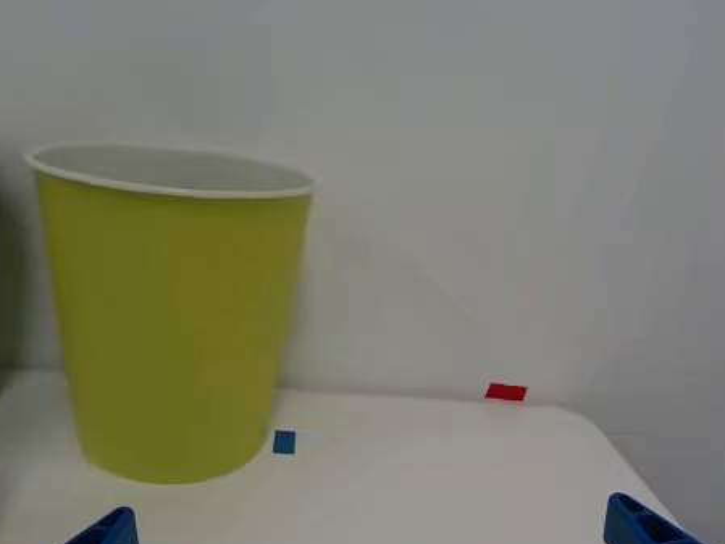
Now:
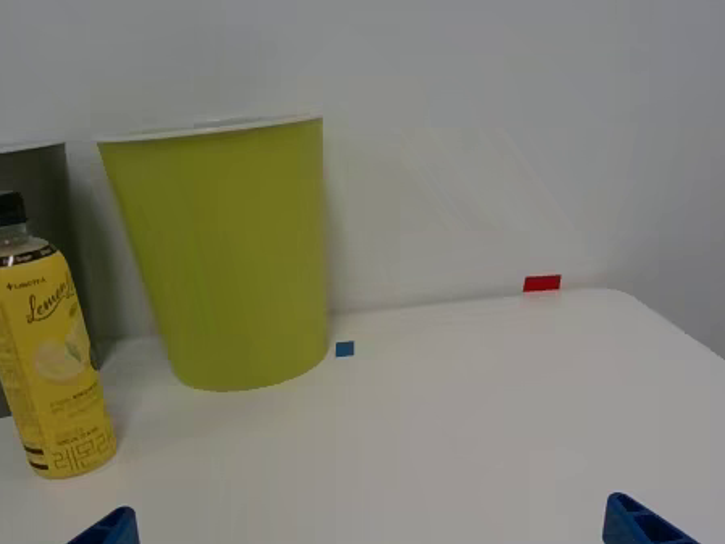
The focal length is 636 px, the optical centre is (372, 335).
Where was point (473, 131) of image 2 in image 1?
[472, 224]
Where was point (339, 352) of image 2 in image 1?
[278, 446]
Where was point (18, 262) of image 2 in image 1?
out of view
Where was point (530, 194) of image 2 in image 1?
[515, 300]
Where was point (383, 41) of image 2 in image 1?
[397, 108]
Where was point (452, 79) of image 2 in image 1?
[462, 166]
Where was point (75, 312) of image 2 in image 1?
out of view
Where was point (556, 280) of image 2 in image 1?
[521, 391]
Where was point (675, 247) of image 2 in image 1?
[645, 380]
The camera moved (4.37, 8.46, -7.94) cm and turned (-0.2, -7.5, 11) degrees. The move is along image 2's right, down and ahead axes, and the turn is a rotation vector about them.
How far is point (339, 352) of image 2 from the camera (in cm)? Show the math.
Same point in image 1: (278, 446)
Lens distortion: small
Corrected for the turn = (278, 446) rotated by (0.2, 7.5, -11) degrees = (384, 451)
Parallax in y = 451 − 352 = 99 px
Pixels from centre = 451 − 335 = 116 px
Depth = (focal length × move down − pixels from centre × move ahead) ÷ parallax = (636 × 8.46 − 116 × (-7.94)) ÷ 99 = (5380.56 − (-921.04)) ÷ 99 = 6301.6 ÷ 99 = 63.7 cm
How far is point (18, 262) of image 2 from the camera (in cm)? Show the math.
Same point in image 1: out of view, so can't triangulate
Estimated depth ≈ 41.2 cm
